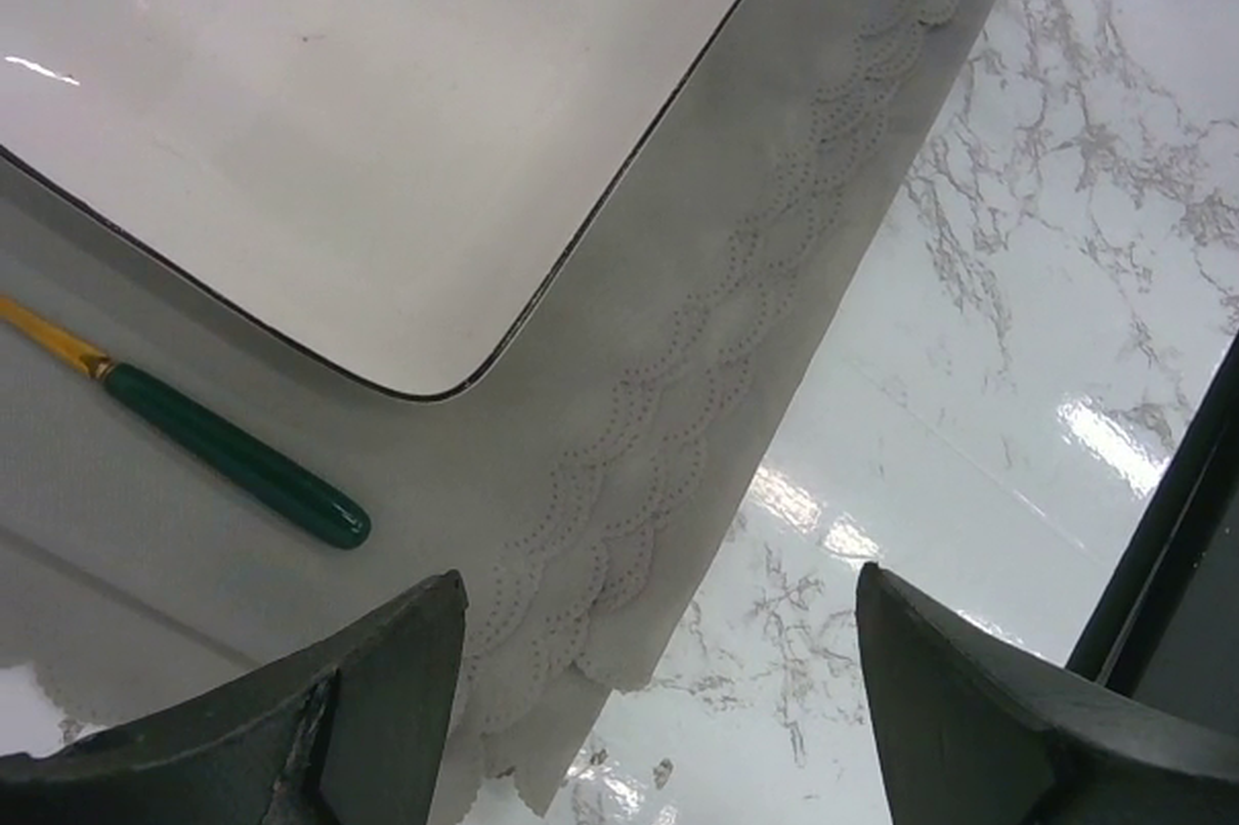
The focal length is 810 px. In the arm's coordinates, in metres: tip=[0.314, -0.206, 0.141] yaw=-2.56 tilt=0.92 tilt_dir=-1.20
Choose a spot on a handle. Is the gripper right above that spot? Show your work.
Handle: pixel (252, 465)
Going straight down, the gripper lands at: (563, 551)
Offset right in the picture ≈ -0.092 m
Offset up in the picture ≈ 0.028 m
Picture right, in the arm's axes = (cos(yaw), sin(yaw)) = (cos(-2.56), sin(-2.56)) = (-0.836, -0.549)
Picture up, in the arm's axes = (-sin(yaw), cos(yaw)) = (0.549, -0.836)
Move = offset right × picture right + offset up × picture up = -0.092 × (-0.836, -0.549) + 0.028 × (0.549, -0.836) = (0.092, 0.027) m
Goal = tip + move = (0.314, -0.206) + (0.092, 0.027) = (0.406, -0.179) m
Distance to move = √(0.092² + 0.027²) = 0.096 m
Lined up (within 0.02 m)? 0.096 ≥ 0.02, so no
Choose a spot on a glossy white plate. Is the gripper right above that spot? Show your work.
Glossy white plate: pixel (375, 170)
Going straight down, the gripper lands at: (563, 551)
Offset right in the picture ≈ -0.059 m
Offset up in the picture ≈ 0.116 m
Picture right, in the arm's axes = (cos(yaw), sin(yaw)) = (cos(-2.56), sin(-2.56)) = (-0.836, -0.549)
Picture up, in the arm's axes = (-sin(yaw), cos(yaw)) = (0.549, -0.836)
Move = offset right × picture right + offset up × picture up = -0.059 × (-0.836, -0.549) + 0.116 × (0.549, -0.836) = (0.113, -0.065) m
Goal = tip + move = (0.314, -0.206) + (0.113, -0.065) = (0.427, -0.271) m
Distance to move = √(0.113² + (-0.065)²) = 0.130 m
Lined up (within 0.02 m)? 0.130 ≥ 0.02, so no
